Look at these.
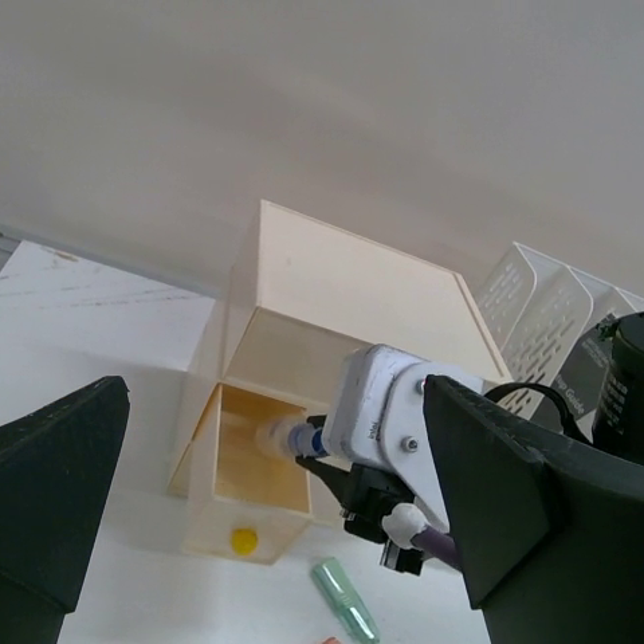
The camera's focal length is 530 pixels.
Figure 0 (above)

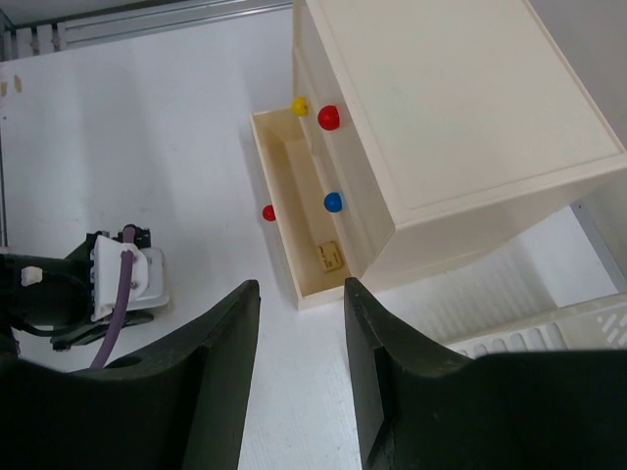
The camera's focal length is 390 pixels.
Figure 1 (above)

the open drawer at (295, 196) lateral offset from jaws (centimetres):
left: 2
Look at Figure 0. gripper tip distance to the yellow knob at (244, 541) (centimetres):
25
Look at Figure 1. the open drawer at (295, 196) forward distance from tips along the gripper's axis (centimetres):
27
